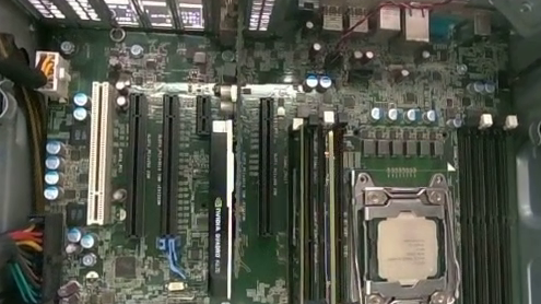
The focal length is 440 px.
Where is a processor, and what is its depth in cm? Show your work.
Pixel: (408, 249)
Edges: (408, 212), (408, 284)
Apparent size = 284 - 212 = 72 px
True size ~ 4.9 cm
Distance from the camera = focal length * true size / apparent size = 440 * 4.9 / 72 = 29.9 cm
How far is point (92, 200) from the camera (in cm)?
25.3
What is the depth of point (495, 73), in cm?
32.6
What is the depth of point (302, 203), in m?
0.29
